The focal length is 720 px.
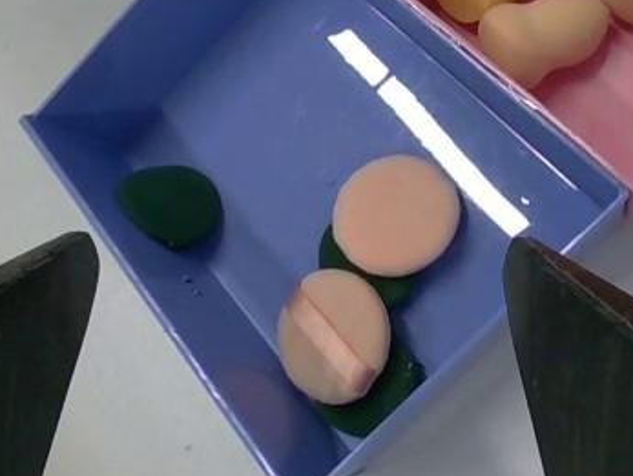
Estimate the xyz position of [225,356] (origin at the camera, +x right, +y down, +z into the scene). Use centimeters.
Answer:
(-3.9, 5.0, 31.6)

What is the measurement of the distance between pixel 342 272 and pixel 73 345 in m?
0.195

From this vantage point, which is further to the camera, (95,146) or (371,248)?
(95,146)

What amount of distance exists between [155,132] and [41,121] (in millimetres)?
68

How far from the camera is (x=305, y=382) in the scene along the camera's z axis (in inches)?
12.77

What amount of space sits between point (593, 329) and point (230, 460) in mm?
290

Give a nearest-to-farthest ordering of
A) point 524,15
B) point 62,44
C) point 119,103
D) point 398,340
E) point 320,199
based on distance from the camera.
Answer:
point 524,15 → point 398,340 → point 320,199 → point 119,103 → point 62,44

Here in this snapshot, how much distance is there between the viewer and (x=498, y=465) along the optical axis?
31.6cm

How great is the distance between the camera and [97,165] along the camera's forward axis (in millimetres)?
368

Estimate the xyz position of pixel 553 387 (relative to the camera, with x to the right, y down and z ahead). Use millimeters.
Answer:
(39, 24, 120)

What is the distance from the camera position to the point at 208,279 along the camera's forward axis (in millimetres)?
368

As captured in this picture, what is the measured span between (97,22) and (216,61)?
0.319 ft

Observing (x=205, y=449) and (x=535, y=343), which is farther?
(x=205, y=449)

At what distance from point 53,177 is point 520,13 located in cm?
28.5

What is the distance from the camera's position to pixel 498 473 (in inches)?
12.43

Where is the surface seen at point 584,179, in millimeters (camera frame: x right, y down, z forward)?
(105, -23, 279)

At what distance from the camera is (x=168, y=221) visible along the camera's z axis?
356 millimetres

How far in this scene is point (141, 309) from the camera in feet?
1.295

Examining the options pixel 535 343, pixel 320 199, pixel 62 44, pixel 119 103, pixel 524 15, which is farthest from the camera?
pixel 62 44

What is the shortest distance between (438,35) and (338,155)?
0.314 feet

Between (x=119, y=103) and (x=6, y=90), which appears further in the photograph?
(x=6, y=90)

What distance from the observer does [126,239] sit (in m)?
0.331

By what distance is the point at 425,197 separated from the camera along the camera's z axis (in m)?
0.321
